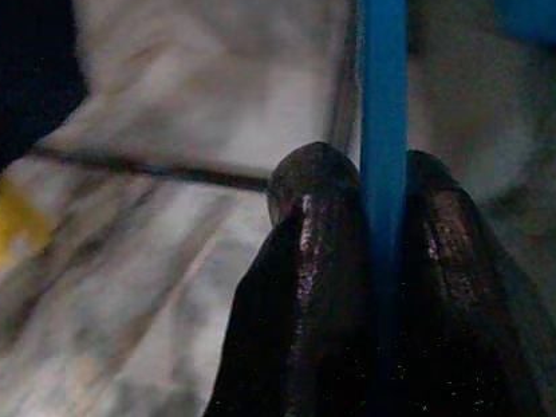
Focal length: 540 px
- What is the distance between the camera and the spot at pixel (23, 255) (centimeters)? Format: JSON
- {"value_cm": 80.0}
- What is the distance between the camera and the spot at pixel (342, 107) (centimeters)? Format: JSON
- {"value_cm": 93.3}
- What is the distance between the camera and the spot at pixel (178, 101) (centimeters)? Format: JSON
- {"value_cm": 93.7}
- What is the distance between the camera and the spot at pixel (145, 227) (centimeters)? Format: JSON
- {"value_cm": 82.2}
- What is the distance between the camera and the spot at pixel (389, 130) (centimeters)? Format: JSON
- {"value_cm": 6.7}
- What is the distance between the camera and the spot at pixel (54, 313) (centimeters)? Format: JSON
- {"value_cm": 75.7}
